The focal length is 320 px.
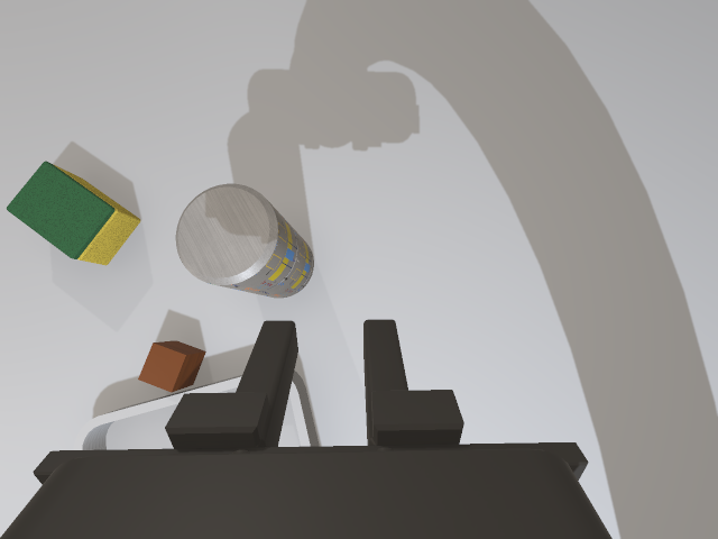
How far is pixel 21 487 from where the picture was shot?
0.299 metres

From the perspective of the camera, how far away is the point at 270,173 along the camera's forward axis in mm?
334

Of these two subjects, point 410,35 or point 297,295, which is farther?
point 410,35

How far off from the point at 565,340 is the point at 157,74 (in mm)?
508

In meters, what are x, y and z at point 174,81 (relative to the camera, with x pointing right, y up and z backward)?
(-0.207, 0.211, -0.358)

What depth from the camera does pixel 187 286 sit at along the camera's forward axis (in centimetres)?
32.0

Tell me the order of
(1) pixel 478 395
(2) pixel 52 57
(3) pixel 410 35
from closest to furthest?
1. (1) pixel 478 395
2. (3) pixel 410 35
3. (2) pixel 52 57

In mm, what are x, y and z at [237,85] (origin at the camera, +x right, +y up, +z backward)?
(-134, 202, -353)

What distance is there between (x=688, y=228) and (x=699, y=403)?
0.514ft

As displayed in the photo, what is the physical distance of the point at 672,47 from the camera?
32.9cm

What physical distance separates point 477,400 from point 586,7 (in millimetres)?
425

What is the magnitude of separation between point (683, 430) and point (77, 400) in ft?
1.805

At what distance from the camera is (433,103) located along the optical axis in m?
0.335

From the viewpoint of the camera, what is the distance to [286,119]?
0.343 meters

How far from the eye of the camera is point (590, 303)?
0.966 ft

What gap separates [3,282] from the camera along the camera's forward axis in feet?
1.090
